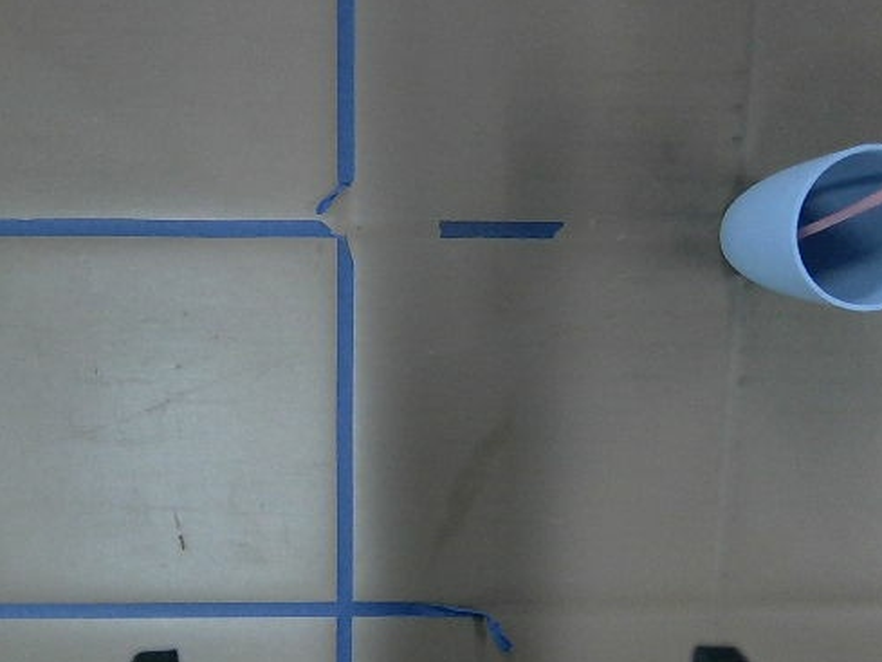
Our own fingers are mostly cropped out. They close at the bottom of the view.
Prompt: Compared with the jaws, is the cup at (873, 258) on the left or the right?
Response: right

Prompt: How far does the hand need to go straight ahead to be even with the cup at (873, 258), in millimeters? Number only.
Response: 291

